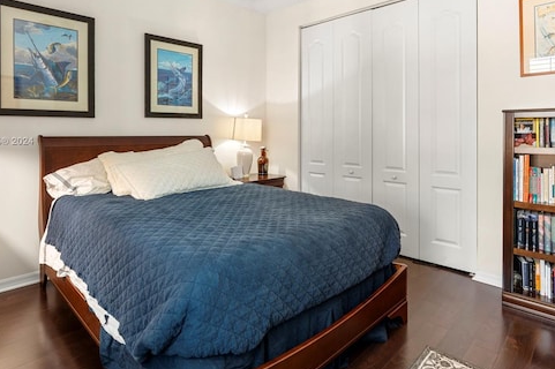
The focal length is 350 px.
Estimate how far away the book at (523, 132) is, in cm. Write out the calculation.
Edge pixels: (524, 117), (524, 145)
Actual span ≈ 18.9 cm
Span in the image = 145 - 117 = 28 px
Distance from the camera = focal length × actual span / span in the image = 350 × 18.9 / 28 = 236.2 cm
